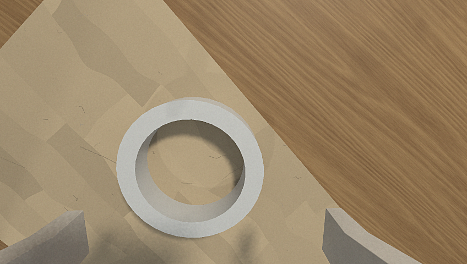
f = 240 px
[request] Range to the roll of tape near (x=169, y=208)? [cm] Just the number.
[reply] 18.1
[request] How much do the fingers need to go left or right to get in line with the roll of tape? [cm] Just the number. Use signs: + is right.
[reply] -3.6
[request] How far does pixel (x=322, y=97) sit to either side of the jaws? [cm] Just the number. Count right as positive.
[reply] 8.0
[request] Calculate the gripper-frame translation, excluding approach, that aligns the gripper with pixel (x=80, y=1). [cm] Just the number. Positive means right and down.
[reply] -9.0, -11.5
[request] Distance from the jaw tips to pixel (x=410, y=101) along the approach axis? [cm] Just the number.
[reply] 8.9
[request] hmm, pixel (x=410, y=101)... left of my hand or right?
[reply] right
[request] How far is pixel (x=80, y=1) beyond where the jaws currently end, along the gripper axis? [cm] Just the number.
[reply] 8.8
